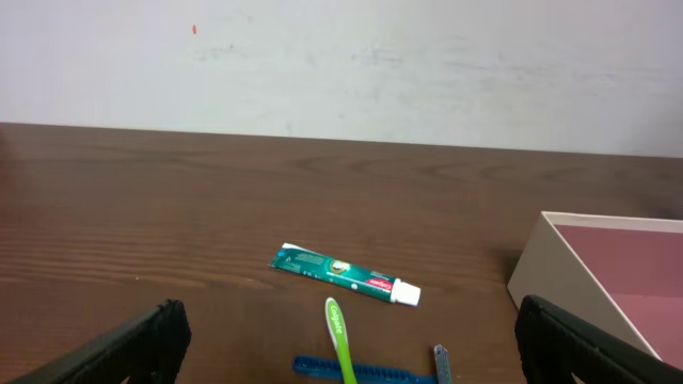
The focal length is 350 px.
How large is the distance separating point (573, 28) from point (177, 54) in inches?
24.24

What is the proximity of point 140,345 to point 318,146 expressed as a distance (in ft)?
1.715

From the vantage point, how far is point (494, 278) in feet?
1.146

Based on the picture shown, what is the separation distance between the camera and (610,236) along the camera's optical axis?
298mm

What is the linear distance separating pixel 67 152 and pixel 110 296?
33.1cm

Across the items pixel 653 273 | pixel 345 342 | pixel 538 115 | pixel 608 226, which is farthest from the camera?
pixel 538 115

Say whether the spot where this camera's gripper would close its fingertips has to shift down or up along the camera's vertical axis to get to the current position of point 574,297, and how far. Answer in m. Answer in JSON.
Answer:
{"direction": "down", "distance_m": 0.039}

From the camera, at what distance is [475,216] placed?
1.455 ft

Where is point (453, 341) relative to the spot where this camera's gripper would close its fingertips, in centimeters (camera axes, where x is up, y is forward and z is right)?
(-8.8, 18.8, 9.1)

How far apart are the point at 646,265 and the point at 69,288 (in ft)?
1.706

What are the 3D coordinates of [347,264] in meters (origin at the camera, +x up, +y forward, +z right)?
(-0.066, 0.324, 0.003)

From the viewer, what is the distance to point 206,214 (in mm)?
404

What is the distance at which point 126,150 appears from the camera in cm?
52.3

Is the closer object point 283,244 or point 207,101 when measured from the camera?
point 283,244

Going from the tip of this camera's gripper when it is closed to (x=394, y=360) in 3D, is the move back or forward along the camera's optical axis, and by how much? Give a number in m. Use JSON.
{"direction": "forward", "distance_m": 0.170}

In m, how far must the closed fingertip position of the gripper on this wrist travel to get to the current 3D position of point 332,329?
0.188

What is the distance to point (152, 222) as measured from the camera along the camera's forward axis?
0.385m

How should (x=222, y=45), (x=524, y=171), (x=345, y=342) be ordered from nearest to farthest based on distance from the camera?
1. (x=345, y=342)
2. (x=222, y=45)
3. (x=524, y=171)

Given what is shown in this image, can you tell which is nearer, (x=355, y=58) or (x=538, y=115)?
(x=355, y=58)

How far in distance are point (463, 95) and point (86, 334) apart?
1.901 feet

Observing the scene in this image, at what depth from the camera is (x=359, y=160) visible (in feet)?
1.814

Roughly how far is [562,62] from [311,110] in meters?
0.419

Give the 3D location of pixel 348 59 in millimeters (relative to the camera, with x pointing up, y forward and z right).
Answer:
(212, 546, 7)

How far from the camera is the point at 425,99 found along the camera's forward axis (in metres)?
0.585

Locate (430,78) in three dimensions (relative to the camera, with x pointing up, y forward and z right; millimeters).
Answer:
(188, 565, 142)

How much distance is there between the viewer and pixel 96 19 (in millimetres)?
506

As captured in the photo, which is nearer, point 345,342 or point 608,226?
point 345,342
